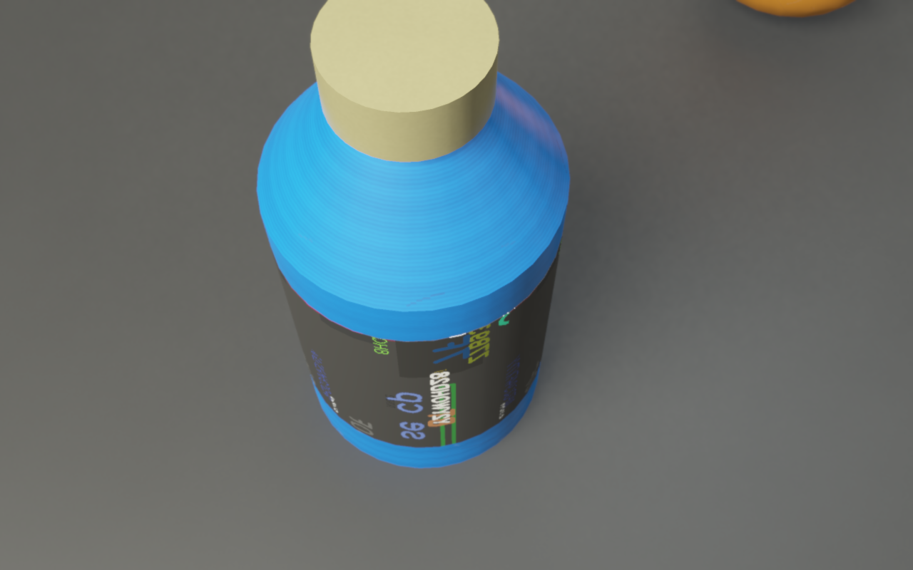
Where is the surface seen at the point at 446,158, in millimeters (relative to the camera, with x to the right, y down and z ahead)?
(-2, -21, 172)

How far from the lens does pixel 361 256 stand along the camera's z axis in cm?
18.0

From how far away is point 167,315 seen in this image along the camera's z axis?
279 millimetres

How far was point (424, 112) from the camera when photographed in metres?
0.159

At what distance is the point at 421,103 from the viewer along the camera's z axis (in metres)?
0.159

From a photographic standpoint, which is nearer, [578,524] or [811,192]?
[578,524]

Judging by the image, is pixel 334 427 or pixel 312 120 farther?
pixel 334 427

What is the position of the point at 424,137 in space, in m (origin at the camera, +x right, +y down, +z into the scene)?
(-0.005, -0.023, 0.164)

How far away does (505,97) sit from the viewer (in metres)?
0.184

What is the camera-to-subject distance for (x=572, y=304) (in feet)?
0.921

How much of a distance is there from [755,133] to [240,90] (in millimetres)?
156

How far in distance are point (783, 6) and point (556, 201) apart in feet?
0.507

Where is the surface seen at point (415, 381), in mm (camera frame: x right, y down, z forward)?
(-8, 20, 211)

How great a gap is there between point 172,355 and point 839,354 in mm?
176

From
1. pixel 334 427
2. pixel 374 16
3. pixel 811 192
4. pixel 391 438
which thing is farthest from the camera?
pixel 811 192

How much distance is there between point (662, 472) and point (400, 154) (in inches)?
5.06

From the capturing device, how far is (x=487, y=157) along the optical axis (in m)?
0.177

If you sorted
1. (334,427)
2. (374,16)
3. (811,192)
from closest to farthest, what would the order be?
(374,16) → (334,427) → (811,192)

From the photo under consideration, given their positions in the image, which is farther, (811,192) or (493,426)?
(811,192)

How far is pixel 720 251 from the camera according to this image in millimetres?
289

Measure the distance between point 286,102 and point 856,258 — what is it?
0.172 metres

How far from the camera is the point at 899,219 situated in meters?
0.294

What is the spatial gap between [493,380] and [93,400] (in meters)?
0.112
